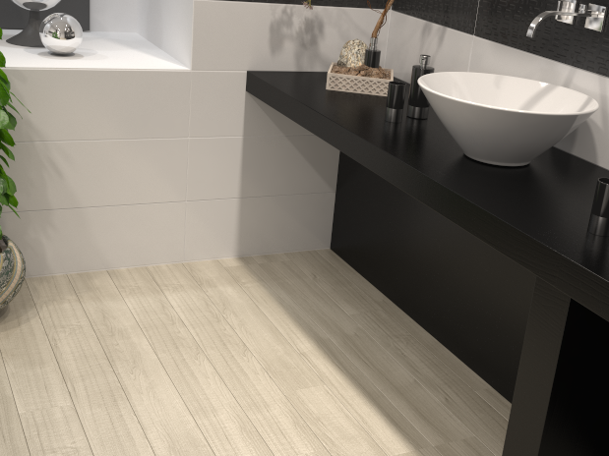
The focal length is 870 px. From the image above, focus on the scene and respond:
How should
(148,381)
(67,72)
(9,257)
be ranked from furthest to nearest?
(67,72), (9,257), (148,381)

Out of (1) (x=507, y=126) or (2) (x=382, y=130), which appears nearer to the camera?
(1) (x=507, y=126)

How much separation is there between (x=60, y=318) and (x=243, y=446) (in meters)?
1.03

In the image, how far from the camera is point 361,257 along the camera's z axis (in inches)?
152

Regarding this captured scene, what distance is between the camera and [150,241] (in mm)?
3760

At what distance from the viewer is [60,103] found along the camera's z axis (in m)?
3.41

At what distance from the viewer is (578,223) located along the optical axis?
2.18m

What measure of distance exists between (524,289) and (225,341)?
1106 mm

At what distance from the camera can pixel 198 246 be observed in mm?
3863

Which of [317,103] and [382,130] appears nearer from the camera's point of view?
[382,130]

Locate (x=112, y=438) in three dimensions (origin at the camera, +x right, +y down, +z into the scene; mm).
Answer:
(-561, 620, 2622)

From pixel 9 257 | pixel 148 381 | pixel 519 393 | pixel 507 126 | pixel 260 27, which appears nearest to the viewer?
pixel 519 393

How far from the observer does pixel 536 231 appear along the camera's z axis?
2.10 m

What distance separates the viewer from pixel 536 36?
2965mm

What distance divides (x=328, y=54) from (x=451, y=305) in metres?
1.26

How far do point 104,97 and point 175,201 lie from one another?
0.54 m

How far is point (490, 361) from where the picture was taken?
304cm

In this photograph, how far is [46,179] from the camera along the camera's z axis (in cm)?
349

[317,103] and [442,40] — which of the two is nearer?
[317,103]

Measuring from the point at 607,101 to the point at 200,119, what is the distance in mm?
1692

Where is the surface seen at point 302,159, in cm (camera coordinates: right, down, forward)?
(-1, -31, 392)

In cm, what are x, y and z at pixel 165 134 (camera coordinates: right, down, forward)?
(-56, -38, 362)

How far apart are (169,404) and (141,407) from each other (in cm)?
9
